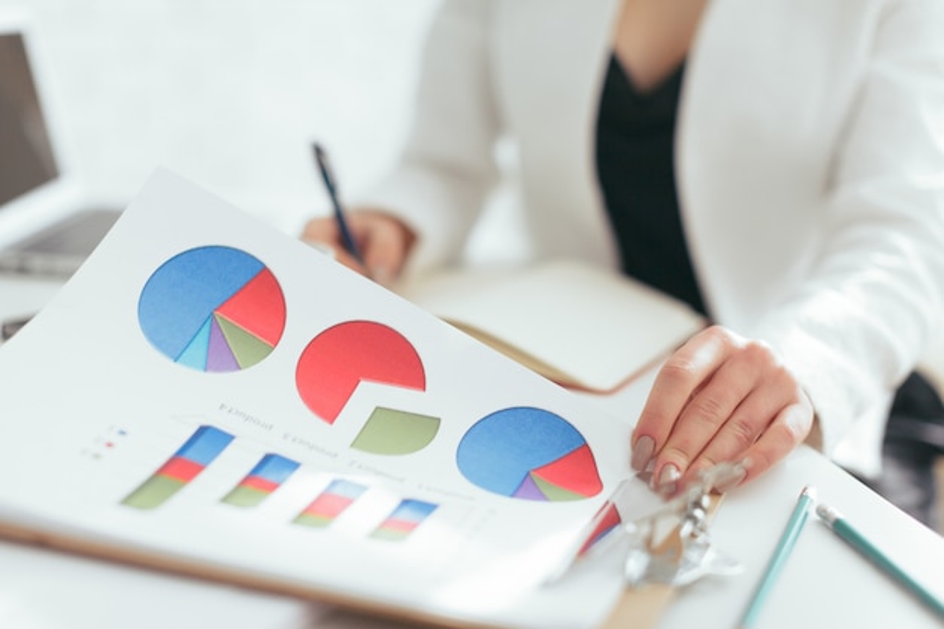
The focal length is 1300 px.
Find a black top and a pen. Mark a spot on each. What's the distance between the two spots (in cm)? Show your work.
Black top: at (643, 183), depth ~ 115.1 cm
Pen: at (337, 202), depth ~ 97.5 cm
Offset across the image ~ 25.5 cm
Depth offset = 115.1 - 97.5 = 17.6 cm
Total distance = sqrt(offset across the image**2 + depth offset**2) = sqrt(25.5**2 + 17.6**2) = 31.0 cm
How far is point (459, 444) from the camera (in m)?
0.686
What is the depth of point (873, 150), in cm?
96.0
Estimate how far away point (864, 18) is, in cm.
98.6
